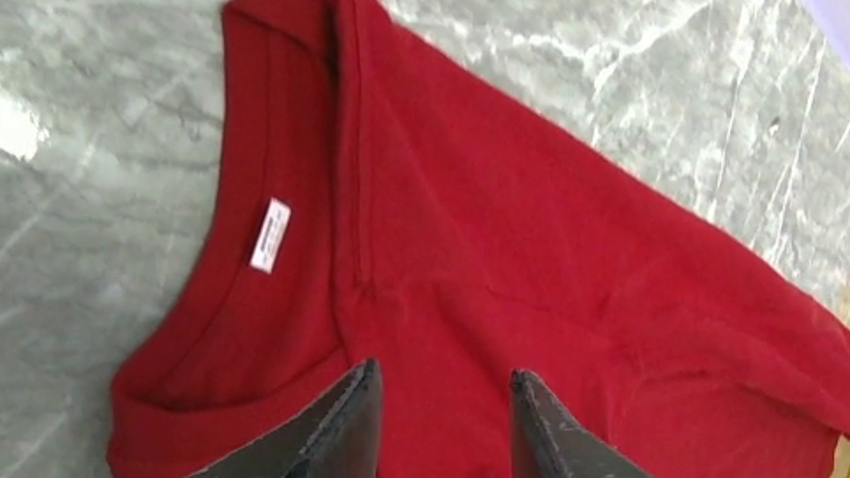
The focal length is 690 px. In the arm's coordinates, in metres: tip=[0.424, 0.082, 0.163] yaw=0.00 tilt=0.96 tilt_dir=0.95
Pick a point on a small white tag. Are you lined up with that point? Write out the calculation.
Small white tag: pixel (275, 217)
Where the gripper would land, going straight down: (211, 300)
Error right in the image: about 0.025 m
Error up in the image: about 0.031 m
Image right, in the arm's axes = (cos(yaw), sin(yaw)) = (cos(0.00), sin(0.00)) = (1.000, 0.000)
Image up, in the arm's axes = (-sin(yaw), cos(yaw)) = (0.000, 1.000)
Move = error right * image right + error up * image up = 0.025 * (1.000, 0.000) + 0.031 * (0.000, 1.000) = (0.025, 0.031) m
Goal = tip + move = (0.424, 0.082) + (0.025, 0.031) = (0.449, 0.113) m
Distance to move = sqrt(0.025^2 + 0.031^2) = 0.040 m
Lined up (within 0.02 m)? 0.040 >= 0.02, so no
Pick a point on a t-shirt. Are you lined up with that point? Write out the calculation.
T-shirt: pixel (464, 244)
Where the gripper would land, going straight down: (211, 300)
Error right in the image: about 0.114 m
Error up in the image: about 0.018 m
Image right, in the arm's axes = (cos(yaw), sin(yaw)) = (cos(0.00), sin(0.00)) = (1.000, 0.000)
Image up, in the arm's axes = (-sin(yaw), cos(yaw)) = (0.000, 1.000)
Move = error right * image right + error up * image up = 0.114 * (1.000, 0.000) + 0.018 * (0.000, 1.000) = (0.114, 0.018) m
Goal = tip + move = (0.424, 0.082) + (0.114, 0.018) = (0.538, 0.100) m
Distance to move = sqrt(0.114^2 + 0.018^2) = 0.115 m
Lined up (within 0.02 m)? 0.115 >= 0.02, so no
